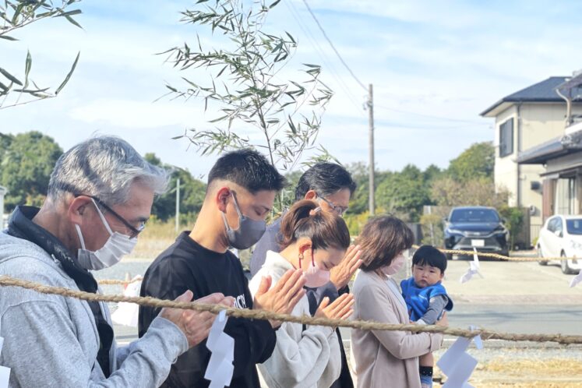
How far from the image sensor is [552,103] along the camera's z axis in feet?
103

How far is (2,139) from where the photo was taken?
218 centimetres

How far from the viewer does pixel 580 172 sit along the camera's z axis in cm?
2345

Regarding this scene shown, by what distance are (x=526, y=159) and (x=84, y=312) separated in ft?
89.7

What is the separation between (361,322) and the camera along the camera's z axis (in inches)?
82.7

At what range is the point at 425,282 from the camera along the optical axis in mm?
4375

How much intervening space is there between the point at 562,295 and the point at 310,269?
11817 millimetres

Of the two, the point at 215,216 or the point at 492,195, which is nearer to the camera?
the point at 215,216

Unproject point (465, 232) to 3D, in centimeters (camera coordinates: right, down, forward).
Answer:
(523, 115, 2069)

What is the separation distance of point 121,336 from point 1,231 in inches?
295

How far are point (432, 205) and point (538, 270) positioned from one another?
14.4 meters

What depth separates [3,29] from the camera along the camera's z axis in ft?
7.52

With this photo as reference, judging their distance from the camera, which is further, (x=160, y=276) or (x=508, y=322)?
(x=508, y=322)

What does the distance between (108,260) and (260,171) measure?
90 centimetres

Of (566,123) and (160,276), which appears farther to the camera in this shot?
(566,123)

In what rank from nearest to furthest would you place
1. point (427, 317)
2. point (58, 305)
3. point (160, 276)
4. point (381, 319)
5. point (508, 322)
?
point (58, 305) < point (160, 276) < point (381, 319) < point (427, 317) < point (508, 322)

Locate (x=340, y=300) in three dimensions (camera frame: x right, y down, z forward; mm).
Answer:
(211, 456, 2965)

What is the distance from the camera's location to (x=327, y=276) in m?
3.18

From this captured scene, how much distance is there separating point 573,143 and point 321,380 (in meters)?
20.6

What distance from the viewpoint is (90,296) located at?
71.9 inches

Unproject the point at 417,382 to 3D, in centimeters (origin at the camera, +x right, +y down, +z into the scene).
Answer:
(65, 96, 354)

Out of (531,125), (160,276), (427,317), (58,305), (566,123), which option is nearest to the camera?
(58,305)

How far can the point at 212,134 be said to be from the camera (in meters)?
4.52
